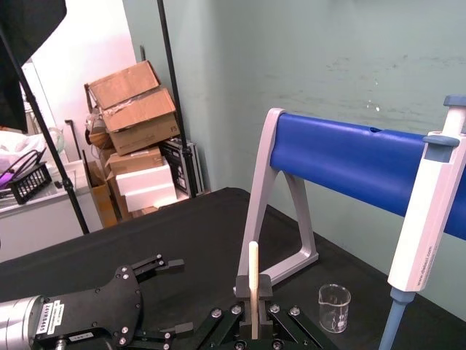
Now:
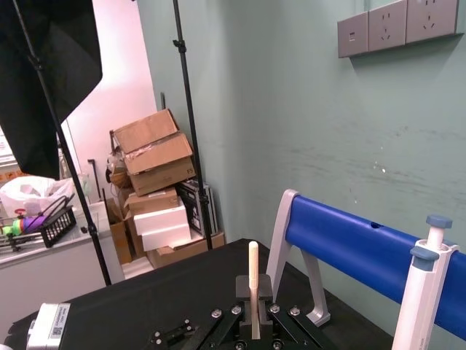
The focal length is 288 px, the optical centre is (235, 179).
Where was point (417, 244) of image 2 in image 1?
[430, 134]
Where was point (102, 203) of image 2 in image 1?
[80, 161]
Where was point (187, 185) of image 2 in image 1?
[171, 143]
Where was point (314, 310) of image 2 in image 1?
[301, 250]
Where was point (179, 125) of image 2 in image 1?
[160, 78]
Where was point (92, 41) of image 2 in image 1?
out of view
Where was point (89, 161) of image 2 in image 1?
[66, 122]
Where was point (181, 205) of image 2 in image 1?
[165, 164]
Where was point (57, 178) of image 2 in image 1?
[25, 130]
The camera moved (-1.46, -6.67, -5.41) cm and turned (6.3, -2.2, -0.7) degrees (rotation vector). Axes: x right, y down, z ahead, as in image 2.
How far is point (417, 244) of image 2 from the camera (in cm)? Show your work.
Match in image 1: (430, 134)
Lens distortion: small
Without the rotation = (430, 134) rotated by (-6.3, 2.2, 0.7) degrees = (445, 168)
Disparity in y = 168 − 244 = -76 px
Pixels from centre = 168 − 179 = -11 px
Depth = (focal length × move down − pixels from centre × move ahead) ÷ disparity = (288 × (-6.67) − (-11) × (-5.41)) ÷ (-76) = (-1920.96 − 59.51) ÷ (-76) = -1980.47 ÷ (-76) = 26.1 cm
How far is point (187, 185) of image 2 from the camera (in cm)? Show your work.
Match in image 1: (171, 143)
Lens distortion: small
Without the rotation = (171, 143) rotated by (-6.3, 2.2, 0.7) degrees = (183, 174)
Disparity in y = 174 − 185 = -11 px
Pixels from centre = 174 − 179 = -5 px
Depth = (focal length × move down − pixels from centre × move ahead) ÷ disparity = (288 × (-6.67) − (-5) × (-5.41)) ÷ (-11) = (-1920.96 − 27.05) ÷ (-11) = -1948.01 ÷ (-11) = 177.1 cm
